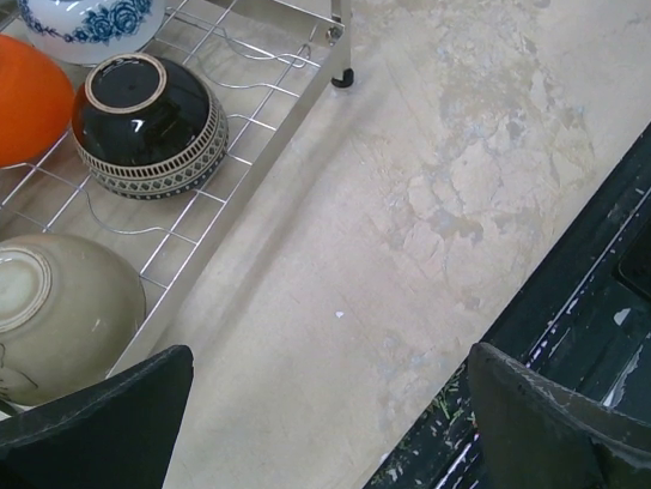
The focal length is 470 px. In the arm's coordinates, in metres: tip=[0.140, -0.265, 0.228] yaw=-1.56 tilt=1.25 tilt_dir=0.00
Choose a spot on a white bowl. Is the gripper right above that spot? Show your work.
White bowl: at (84, 25)
Spot straight below the gripper: (331, 427)
Gap right in the image ≈ -0.201 m
Gap up in the image ≈ 0.293 m
Image right, in the arm's axes = (cos(yaw), sin(yaw)) = (cos(-1.56), sin(-1.56)) = (0.011, -1.000)
Image up, in the arm's axes = (-sin(yaw), cos(yaw)) = (1.000, 0.011)
Move = gap right × image right + gap up × image up = -0.201 × (0.011, -1.000) + 0.293 × (1.000, 0.011) = (0.291, 0.204) m
New position = tip + move = (0.140, -0.265) + (0.291, 0.204) = (0.431, -0.061) m
Distance to move = √(0.291² + 0.204²) = 0.355 m
Lined up (within 0.02 m)? 0.355 ≥ 0.02, so no
